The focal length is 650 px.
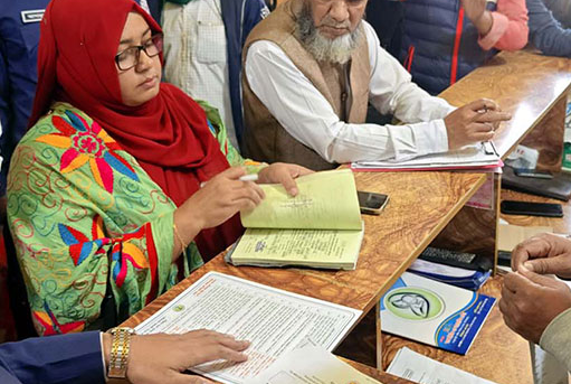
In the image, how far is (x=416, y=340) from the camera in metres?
1.71

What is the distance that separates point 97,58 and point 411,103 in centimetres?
122

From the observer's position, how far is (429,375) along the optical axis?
157cm

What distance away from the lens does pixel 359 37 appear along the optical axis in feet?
7.39

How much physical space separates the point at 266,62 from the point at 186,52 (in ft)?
2.70

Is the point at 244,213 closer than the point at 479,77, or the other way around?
the point at 244,213

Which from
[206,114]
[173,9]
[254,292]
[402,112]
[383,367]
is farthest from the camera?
[173,9]

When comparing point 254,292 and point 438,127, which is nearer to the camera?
point 254,292

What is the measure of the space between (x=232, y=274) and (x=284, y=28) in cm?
108

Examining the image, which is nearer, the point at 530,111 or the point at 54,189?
the point at 54,189

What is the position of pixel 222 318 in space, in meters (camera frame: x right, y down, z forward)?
(-0.11, 0.23, 1.19)

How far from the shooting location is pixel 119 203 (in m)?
1.47

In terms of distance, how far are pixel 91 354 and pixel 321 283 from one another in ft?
1.45

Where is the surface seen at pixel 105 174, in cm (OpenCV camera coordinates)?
(-40, -4, 148)

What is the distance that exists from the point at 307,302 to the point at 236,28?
1879 millimetres

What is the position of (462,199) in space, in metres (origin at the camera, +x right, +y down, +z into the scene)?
(0.45, 0.02, 1.61)

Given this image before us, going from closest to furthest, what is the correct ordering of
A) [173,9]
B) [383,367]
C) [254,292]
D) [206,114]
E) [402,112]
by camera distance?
1. [254,292]
2. [383,367]
3. [206,114]
4. [402,112]
5. [173,9]

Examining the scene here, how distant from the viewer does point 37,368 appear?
103 centimetres

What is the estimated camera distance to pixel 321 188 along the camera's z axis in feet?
4.93

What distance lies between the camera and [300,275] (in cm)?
132

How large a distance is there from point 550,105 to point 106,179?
158 cm

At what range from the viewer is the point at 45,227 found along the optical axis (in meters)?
1.34

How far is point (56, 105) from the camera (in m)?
1.59
